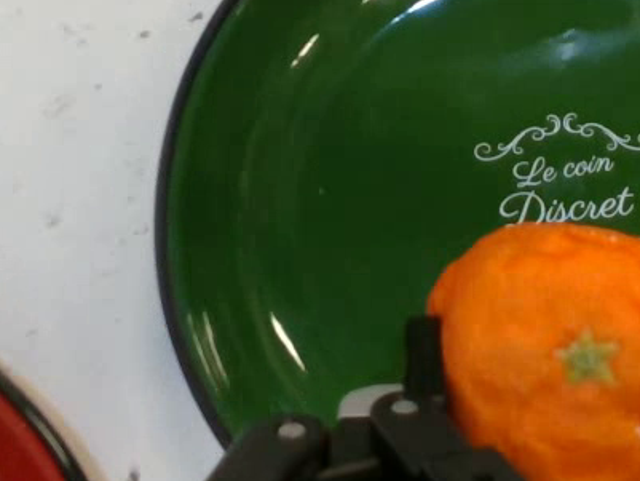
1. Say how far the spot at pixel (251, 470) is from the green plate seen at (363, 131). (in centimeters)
18.5 cm
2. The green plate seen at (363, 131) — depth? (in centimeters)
29.8 cm
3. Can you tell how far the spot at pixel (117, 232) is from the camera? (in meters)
0.308 m
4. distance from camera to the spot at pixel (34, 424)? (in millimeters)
266 mm
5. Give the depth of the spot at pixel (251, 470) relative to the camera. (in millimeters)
126 mm
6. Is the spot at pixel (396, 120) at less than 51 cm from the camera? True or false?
true
